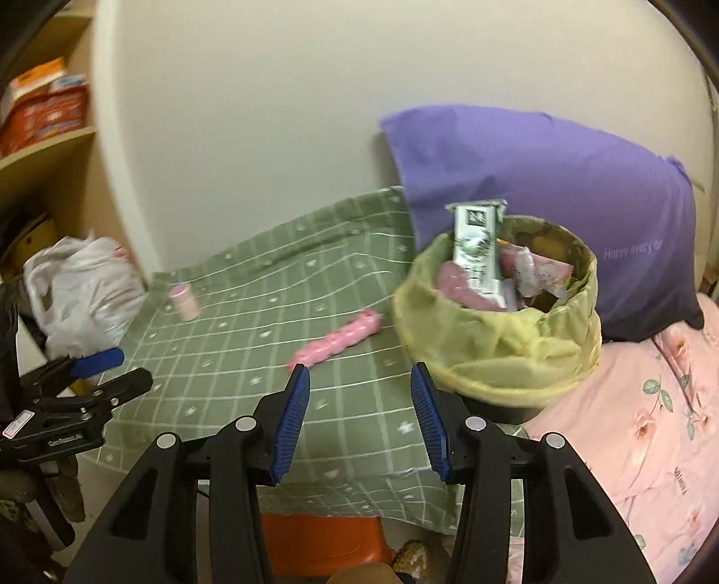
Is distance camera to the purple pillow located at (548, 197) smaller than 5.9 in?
No.

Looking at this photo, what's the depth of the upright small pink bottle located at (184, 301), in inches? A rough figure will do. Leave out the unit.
19

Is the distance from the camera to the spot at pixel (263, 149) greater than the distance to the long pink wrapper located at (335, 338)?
Yes.

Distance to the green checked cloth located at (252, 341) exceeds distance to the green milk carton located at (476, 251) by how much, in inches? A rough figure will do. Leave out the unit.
5

